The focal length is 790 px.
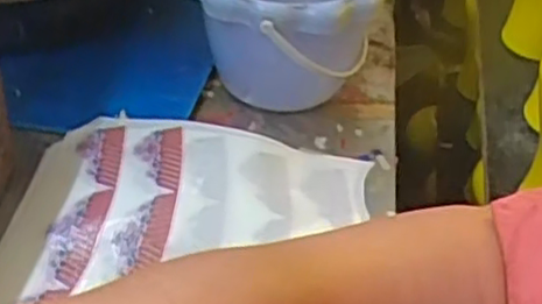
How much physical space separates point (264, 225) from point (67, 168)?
5.77 inches

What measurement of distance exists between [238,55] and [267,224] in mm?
140

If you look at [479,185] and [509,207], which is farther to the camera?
[479,185]

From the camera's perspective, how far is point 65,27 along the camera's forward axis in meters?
0.639

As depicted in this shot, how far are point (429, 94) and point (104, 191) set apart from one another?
800mm

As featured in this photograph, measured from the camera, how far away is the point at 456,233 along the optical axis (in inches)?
12.52

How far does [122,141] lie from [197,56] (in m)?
0.101

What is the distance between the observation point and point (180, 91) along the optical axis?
2.085 feet

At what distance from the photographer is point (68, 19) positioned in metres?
0.640

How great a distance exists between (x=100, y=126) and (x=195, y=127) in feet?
0.236

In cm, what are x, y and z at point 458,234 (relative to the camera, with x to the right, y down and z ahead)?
(7.5, 3.3, 31.7)

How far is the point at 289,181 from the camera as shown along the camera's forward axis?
0.571 meters

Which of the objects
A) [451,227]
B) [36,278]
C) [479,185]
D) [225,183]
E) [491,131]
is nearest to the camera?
[451,227]

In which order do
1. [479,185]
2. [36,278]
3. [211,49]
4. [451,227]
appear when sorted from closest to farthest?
[451,227]
[36,278]
[211,49]
[479,185]

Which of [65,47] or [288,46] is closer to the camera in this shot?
[288,46]

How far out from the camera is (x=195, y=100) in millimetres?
629

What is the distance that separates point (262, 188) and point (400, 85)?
0.599 m

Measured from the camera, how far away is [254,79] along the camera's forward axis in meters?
0.621

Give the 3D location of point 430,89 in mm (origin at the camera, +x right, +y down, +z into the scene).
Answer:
(250, -99, 1239)

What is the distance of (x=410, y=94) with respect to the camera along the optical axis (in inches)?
45.88

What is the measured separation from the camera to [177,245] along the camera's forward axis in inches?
20.62

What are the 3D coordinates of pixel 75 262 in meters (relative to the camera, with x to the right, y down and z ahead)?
(-0.124, 0.070, 0.507)

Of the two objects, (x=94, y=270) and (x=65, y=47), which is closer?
(x=94, y=270)
